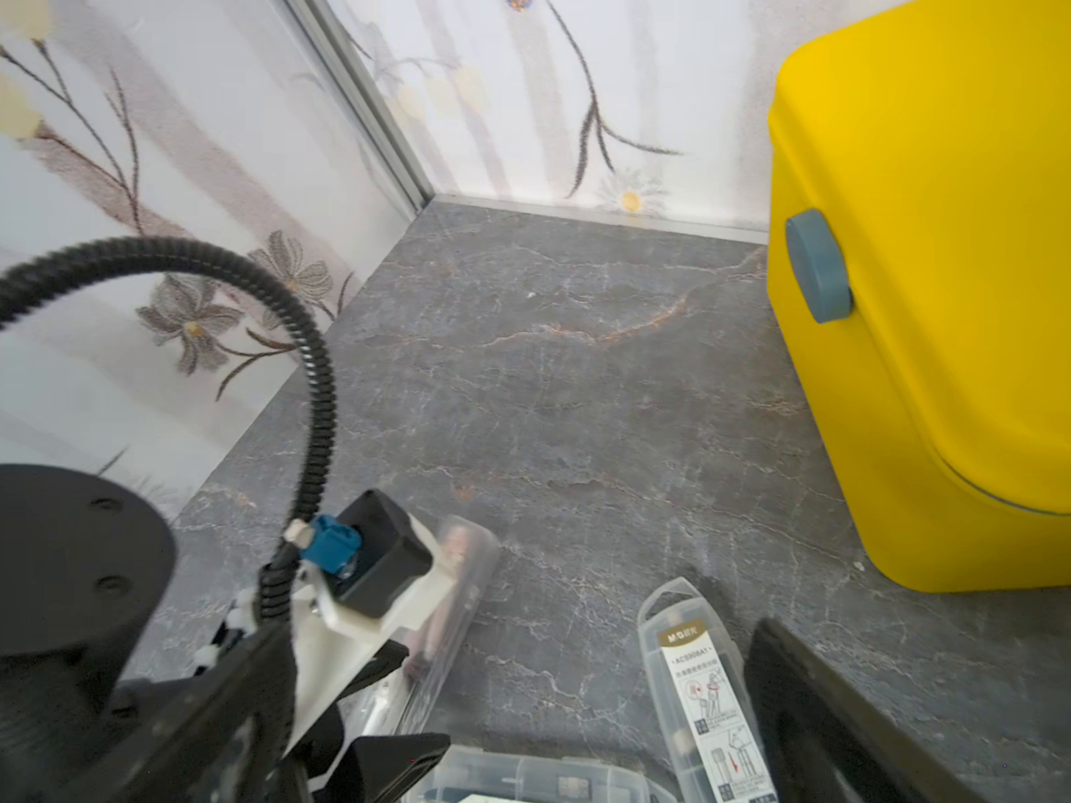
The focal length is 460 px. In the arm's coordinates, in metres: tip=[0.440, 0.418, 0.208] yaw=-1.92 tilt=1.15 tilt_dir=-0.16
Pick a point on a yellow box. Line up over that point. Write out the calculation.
Yellow box: at (959, 119)
Spot straight below the gripper: (657, 723)
Offset right in the image ≈ 0.164 m
Offset up in the image ≈ 0.162 m
Image right, in the arm's axes = (cos(yaw), sin(yaw)) = (cos(-1.92), sin(-1.92)) = (-0.342, -0.940)
Image up, in the arm's axes = (-sin(yaw), cos(yaw)) = (0.940, -0.342)
Move = offset right × image right + offset up × image up = 0.164 × (-0.342, -0.940) + 0.162 × (0.940, -0.342) = (0.096, -0.210) m
Goal = tip + move = (0.440, 0.418) + (0.096, -0.210) = (0.536, 0.208) m
Length of the move = √(0.096² + (-0.210)²) = 0.231 m
Lined up already (within 0.02 m)? 0.231 ≥ 0.02, so no
